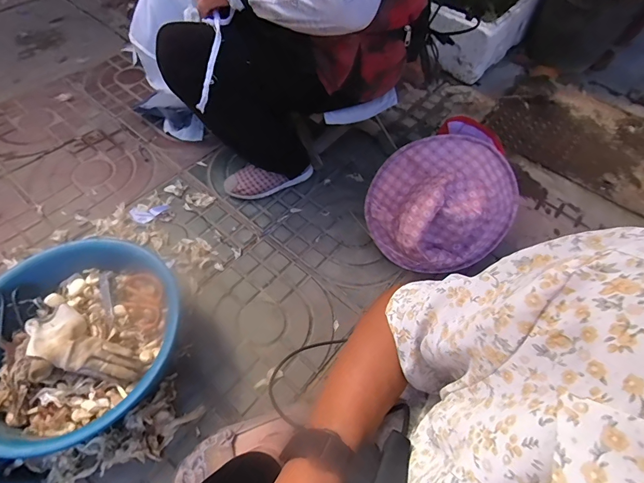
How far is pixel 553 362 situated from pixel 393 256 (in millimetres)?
599

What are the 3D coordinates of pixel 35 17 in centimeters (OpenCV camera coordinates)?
(-104.1, -81.1, 130.2)

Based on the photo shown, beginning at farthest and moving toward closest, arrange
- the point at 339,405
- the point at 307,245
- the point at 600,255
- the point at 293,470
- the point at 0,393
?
the point at 307,245
the point at 0,393
the point at 339,405
the point at 293,470
the point at 600,255

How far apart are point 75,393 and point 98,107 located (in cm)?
84.7

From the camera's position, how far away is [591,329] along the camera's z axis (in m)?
0.166

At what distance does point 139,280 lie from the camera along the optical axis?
2.235ft

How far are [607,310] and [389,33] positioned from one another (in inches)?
26.30

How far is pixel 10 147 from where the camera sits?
0.948 meters

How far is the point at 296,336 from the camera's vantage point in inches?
27.75

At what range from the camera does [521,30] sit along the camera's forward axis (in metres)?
1.107

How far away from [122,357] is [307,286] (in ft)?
1.175

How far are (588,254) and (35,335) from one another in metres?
0.713

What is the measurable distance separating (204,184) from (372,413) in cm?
76.1

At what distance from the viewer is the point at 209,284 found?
755 mm

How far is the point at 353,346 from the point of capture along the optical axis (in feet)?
1.077

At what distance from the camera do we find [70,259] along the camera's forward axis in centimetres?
66.2

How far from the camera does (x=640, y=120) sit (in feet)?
3.224

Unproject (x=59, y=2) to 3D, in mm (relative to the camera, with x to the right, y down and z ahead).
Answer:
(-994, -904, 1360)

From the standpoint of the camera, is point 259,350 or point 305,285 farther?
point 305,285

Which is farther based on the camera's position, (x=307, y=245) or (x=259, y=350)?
(x=307, y=245)

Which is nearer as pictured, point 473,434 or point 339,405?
point 473,434

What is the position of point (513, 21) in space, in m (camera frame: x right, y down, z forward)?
(0.552, -0.634, 1.036)

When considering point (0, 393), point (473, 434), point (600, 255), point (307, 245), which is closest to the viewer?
point (600, 255)
